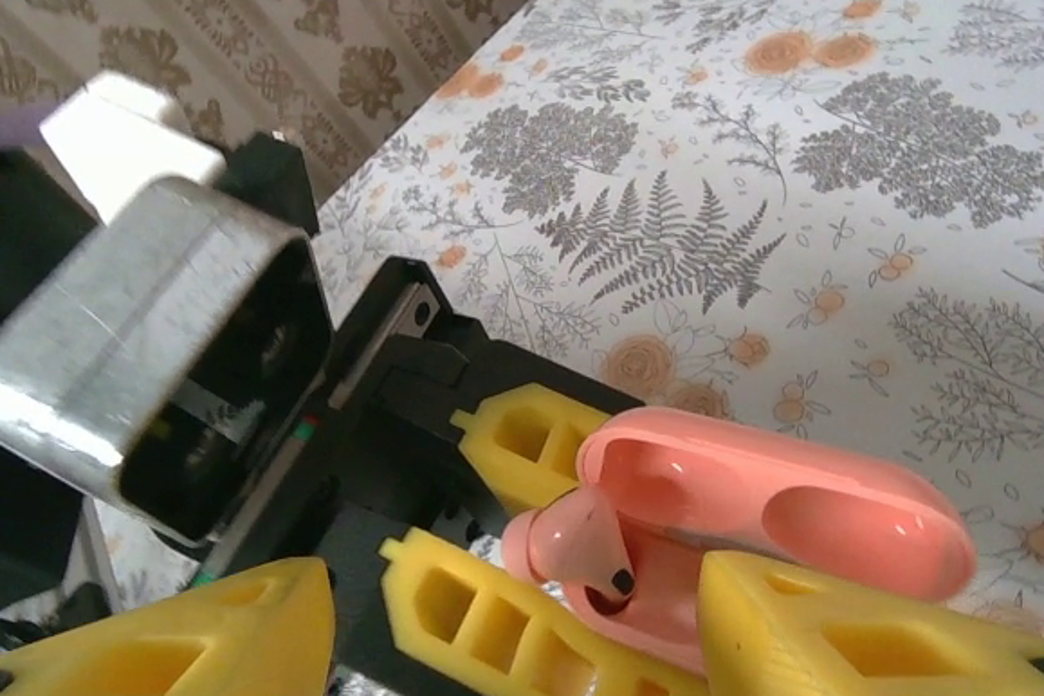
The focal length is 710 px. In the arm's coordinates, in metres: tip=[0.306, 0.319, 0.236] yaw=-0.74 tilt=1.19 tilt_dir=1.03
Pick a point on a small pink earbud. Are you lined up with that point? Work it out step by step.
Small pink earbud: at (567, 543)
Where the gripper would land if lowered vertically: (606, 650)
Gap right in the image ≈ 0.001 m
Gap up in the image ≈ 0.013 m
Image right, in the arm's axes = (cos(yaw), sin(yaw)) = (cos(-0.74), sin(-0.74)) = (0.738, -0.674)
Image up, in the arm's axes = (-sin(yaw), cos(yaw)) = (0.674, 0.738)
Move = gap right × image right + gap up × image up = 0.001 × (0.738, -0.674) + 0.013 × (0.674, 0.738) = (0.010, 0.009) m
Goal = tip + move = (0.306, 0.319) + (0.010, 0.009) = (0.316, 0.328) m
Length of the move = √(0.010² + 0.009²) = 0.013 m
Lined up (within 0.02 m)? 0.013 < 0.02, so yes
